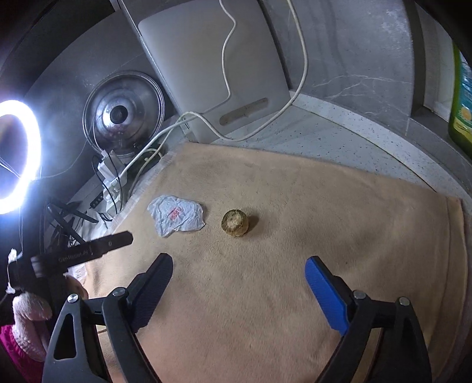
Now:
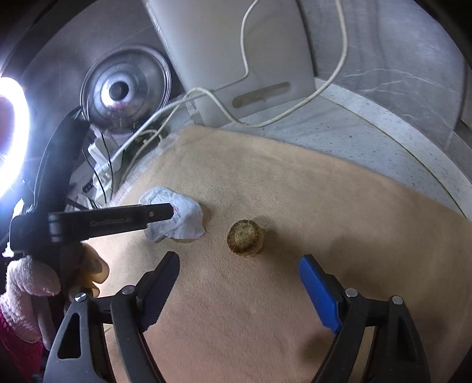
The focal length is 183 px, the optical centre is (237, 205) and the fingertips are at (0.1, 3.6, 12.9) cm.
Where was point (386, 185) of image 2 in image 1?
[348, 173]
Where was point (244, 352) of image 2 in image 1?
[240, 309]
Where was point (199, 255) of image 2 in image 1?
[201, 241]
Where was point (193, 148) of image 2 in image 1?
[189, 161]
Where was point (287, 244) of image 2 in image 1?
[267, 224]
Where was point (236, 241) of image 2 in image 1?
[228, 225]
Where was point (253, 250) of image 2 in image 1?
[241, 230]
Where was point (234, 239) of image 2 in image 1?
[226, 223]
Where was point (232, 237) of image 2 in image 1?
[225, 222]
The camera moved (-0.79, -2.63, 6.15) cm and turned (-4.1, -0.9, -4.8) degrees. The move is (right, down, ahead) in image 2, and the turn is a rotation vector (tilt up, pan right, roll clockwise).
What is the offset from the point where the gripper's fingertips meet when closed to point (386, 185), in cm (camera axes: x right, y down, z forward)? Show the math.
Match in image 1: (348, 173)
Lens distortion: too large to triangulate
Depth: about 16.4 cm
Right of the camera: about 17.9 cm
Down from the camera: about -2.4 cm
From the fingertips = (right, down, depth) - fingertips = (17.9, -2.4, 16.4) - (0.1, 3.6, 12.9) = (17.8, -6.0, 3.5) cm
Would the fingertips close on that exact spot? no
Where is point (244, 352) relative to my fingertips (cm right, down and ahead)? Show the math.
Match in image 1: (240, 309)
Lens distortion: too large to triangulate
Depth: about 11.8 cm
Right of the camera: about 0.6 cm
Down from the camera: about 12.5 cm
From the fingertips = (right, down, depth) - fingertips = (0.6, 12.5, 11.8) - (0.1, 3.6, 12.9) = (0.5, 8.9, -1.1) cm
Would the fingertips close on that exact spot? no
